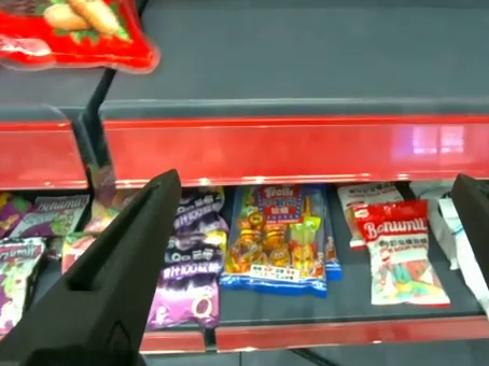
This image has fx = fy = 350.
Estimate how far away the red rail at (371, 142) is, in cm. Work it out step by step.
Real size ≈ 3.8 cm
Edge pixels: (371, 117), (371, 180)
Size in pixels = 180 - 117 = 63 px
Depth = focal length * real size / size in pixels = 350 * 3.8 / 63 = 21.1 cm
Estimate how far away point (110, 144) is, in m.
0.197
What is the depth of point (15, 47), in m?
0.214
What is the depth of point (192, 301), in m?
0.524
